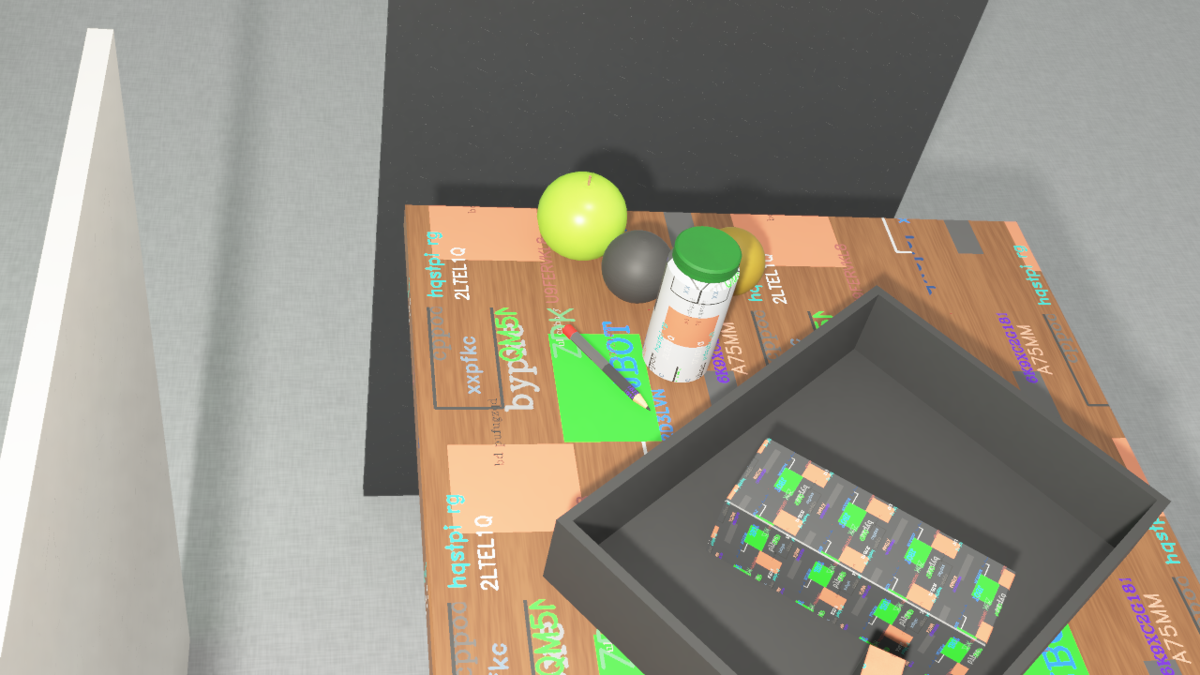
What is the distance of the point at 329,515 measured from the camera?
197.1cm

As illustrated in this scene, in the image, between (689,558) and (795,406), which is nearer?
(689,558)

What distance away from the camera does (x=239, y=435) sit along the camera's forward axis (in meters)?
2.04

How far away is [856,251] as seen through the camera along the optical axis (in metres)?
1.32

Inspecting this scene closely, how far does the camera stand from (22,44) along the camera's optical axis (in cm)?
259.2

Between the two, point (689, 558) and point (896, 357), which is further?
point (896, 357)

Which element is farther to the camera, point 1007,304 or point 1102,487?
point 1007,304

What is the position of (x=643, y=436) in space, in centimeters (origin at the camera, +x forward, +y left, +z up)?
(111.0, -3.7, -8.3)

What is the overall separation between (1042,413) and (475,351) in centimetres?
48.1

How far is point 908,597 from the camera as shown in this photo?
0.95 m

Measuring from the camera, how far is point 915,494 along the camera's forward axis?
1.11 metres

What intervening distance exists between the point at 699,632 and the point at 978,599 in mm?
205

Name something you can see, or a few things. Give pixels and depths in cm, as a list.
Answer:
- ball (635, 265): 116.8 cm
- jar (692, 304): 108.0 cm

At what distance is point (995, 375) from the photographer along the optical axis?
1.12 metres

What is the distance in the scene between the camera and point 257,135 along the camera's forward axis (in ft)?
8.27

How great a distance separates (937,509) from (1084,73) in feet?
7.74

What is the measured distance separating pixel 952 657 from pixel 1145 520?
8.13 inches

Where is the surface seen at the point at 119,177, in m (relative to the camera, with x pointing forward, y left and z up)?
(1.126, 0.410, 0.136)
